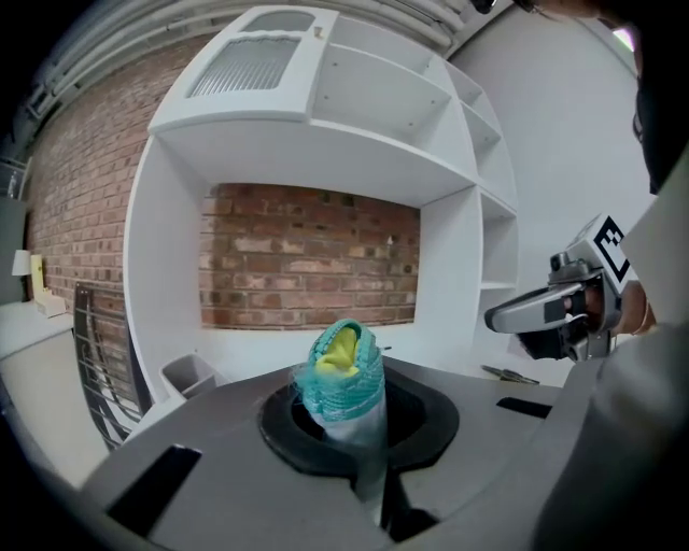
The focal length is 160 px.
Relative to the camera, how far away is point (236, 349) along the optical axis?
0.39 m

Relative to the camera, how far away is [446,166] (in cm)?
28.2

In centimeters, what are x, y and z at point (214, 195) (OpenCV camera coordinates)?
(-43.5, -25.8, 41.0)

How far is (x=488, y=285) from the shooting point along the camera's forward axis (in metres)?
0.34

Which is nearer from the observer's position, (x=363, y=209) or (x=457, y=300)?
(x=457, y=300)

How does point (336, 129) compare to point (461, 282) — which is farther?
point (461, 282)

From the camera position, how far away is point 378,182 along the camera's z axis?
394 mm

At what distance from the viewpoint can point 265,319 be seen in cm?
49.1

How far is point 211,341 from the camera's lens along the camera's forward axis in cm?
36.8

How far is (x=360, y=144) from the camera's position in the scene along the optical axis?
25.2cm

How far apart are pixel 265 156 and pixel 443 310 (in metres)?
0.60

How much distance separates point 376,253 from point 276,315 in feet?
1.35

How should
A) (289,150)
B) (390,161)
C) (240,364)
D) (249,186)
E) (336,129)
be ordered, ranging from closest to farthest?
(336,129) → (289,150) → (390,161) → (240,364) → (249,186)

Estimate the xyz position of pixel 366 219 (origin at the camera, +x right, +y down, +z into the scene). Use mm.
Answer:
(64, -203, 571)

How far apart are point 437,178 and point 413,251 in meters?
0.34

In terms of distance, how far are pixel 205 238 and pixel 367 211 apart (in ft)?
1.84

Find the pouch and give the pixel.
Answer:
(341, 372)

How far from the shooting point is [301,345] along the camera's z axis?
0.45 metres
